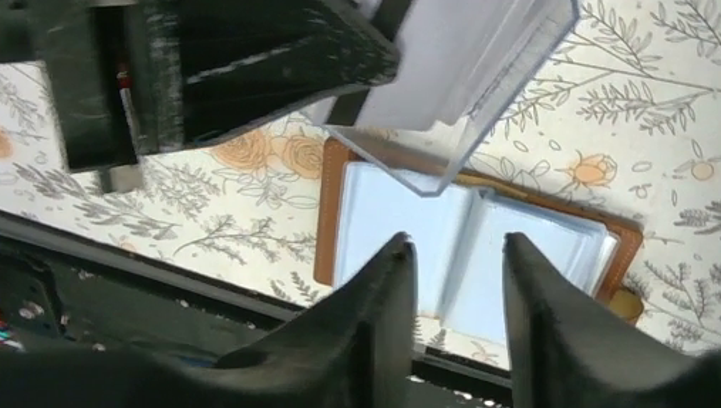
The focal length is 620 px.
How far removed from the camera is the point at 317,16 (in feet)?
0.582

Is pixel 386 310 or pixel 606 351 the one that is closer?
pixel 606 351

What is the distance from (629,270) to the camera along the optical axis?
0.292 meters

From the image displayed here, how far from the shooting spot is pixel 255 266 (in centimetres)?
39.3

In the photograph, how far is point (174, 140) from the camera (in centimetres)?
16.9

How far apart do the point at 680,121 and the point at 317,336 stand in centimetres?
21.0

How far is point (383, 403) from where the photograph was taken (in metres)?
0.093

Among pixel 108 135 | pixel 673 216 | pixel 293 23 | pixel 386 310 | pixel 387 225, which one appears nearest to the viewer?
pixel 386 310

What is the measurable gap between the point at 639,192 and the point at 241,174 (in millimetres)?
209

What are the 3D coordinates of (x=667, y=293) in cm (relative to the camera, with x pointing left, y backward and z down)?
(-15.4, -29.1, 4.6)

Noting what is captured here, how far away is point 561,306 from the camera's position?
0.313 ft

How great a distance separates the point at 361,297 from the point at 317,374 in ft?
0.114

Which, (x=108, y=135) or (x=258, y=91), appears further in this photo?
(x=258, y=91)

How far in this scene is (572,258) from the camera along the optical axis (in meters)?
0.285

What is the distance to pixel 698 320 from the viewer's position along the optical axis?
0.963 feet

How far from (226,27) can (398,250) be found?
79 mm

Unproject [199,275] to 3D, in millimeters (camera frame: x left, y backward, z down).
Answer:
(101, -420, 45)

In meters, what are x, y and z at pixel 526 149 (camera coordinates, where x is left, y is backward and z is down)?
(-0.077, -0.274, -0.025)

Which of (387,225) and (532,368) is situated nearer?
(532,368)

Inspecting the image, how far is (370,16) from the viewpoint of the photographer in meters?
0.199

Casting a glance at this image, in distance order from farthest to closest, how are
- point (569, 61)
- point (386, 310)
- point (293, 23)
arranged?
1. point (569, 61)
2. point (293, 23)
3. point (386, 310)

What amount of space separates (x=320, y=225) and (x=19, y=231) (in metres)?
0.240

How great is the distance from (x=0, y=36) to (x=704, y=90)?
0.229m
